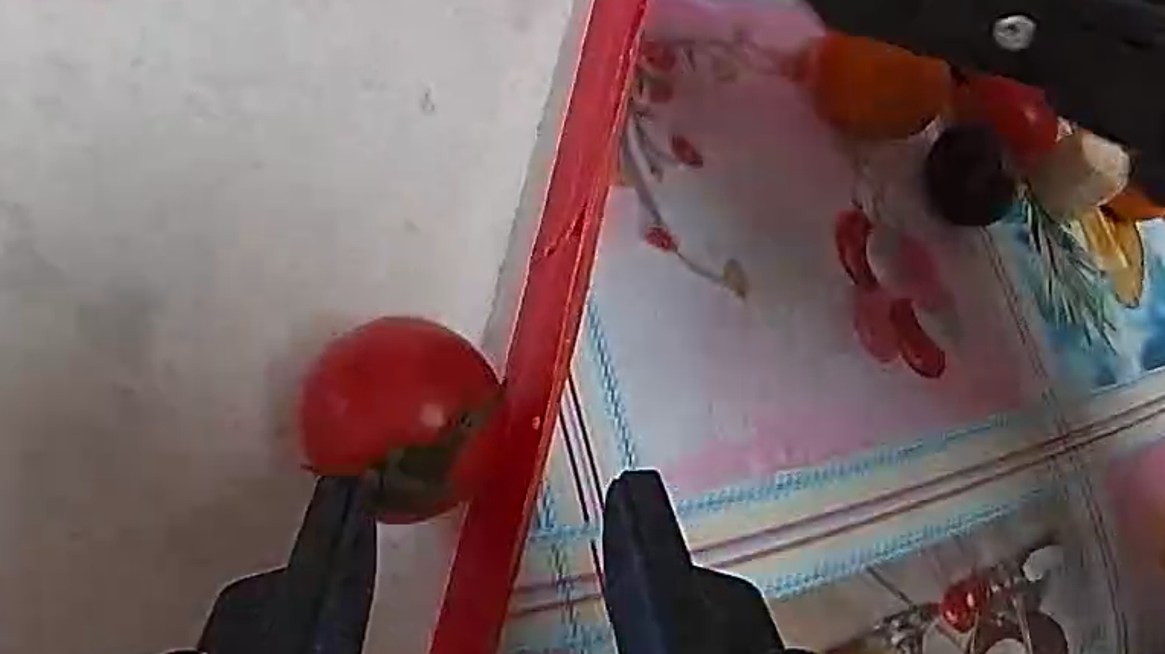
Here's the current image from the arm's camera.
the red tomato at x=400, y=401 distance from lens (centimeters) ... 13.0
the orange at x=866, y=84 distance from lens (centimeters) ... 21.7
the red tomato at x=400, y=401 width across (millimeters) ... 28
